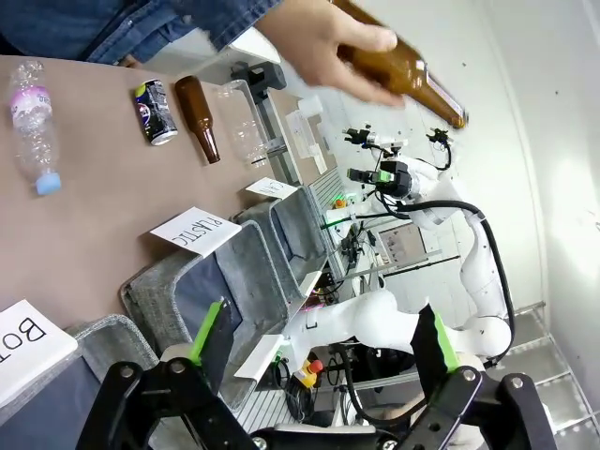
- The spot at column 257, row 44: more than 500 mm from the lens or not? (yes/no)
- Yes.
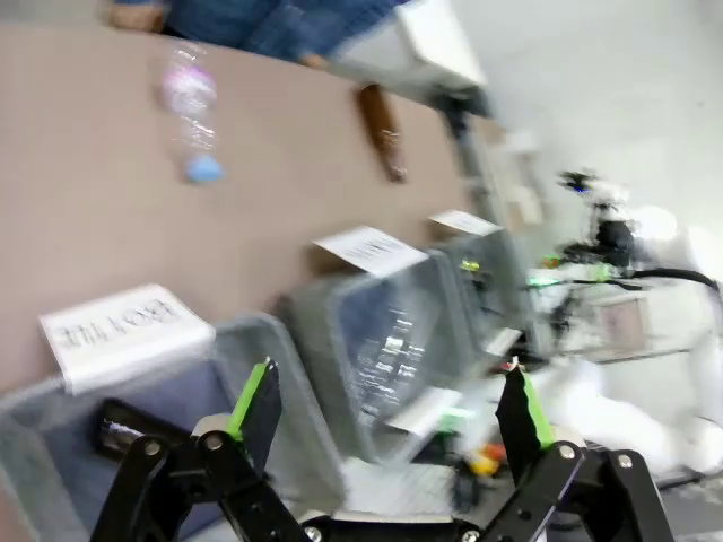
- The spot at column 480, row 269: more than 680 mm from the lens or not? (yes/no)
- Yes.
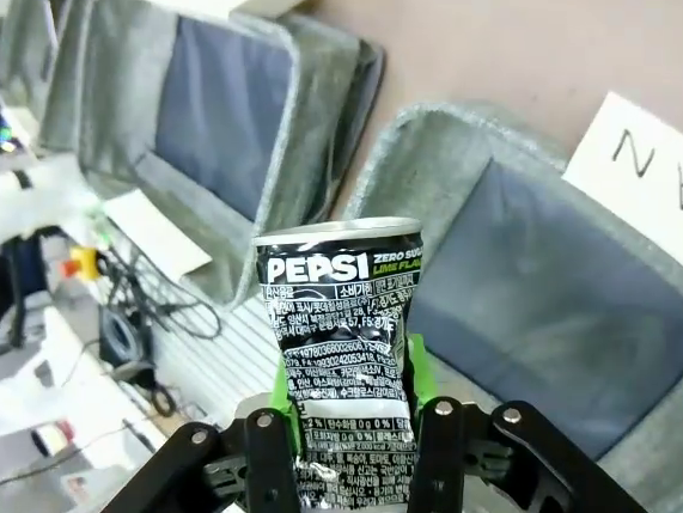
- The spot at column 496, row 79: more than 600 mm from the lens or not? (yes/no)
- No.
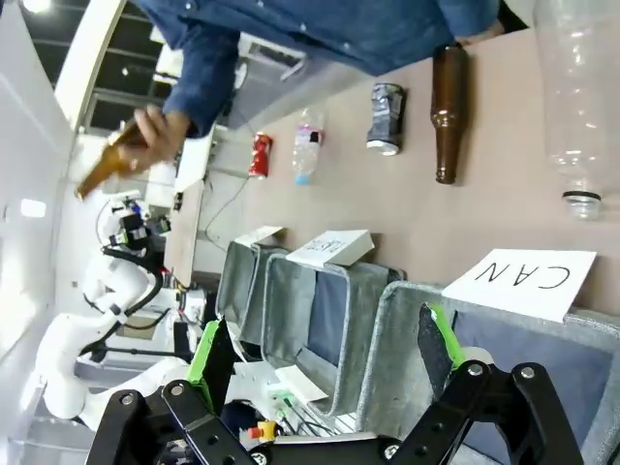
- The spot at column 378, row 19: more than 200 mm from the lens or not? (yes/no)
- Yes.
